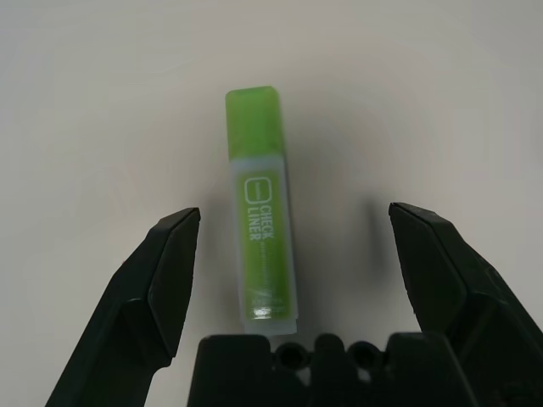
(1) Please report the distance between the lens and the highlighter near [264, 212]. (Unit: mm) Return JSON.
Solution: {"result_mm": 146}
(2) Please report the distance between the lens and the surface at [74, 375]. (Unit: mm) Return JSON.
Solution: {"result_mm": 62}
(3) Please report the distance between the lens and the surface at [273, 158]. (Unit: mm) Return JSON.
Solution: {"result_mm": 149}
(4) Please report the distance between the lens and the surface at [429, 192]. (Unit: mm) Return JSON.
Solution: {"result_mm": 147}
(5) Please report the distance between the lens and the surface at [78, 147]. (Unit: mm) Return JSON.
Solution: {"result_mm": 172}
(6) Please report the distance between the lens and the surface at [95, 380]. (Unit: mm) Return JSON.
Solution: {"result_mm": 64}
